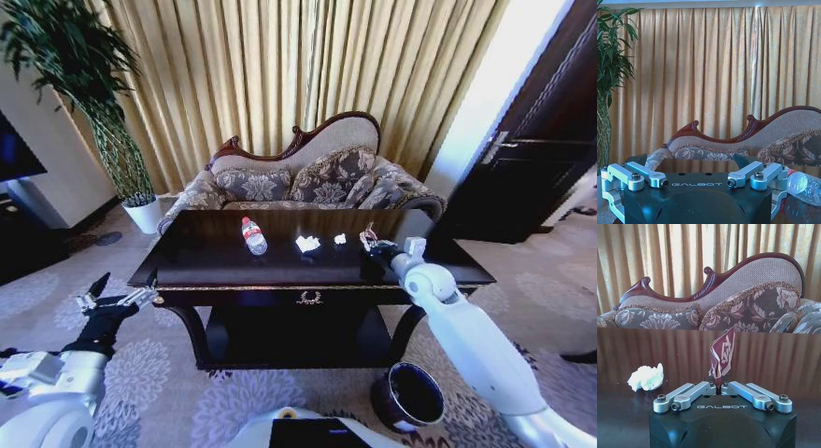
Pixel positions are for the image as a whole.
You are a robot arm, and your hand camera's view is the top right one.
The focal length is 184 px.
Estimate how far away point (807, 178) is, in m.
0.418
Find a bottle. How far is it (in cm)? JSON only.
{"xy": [808, 188], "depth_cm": 40.5}
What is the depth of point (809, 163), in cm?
151.8
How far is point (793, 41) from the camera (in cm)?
235.0
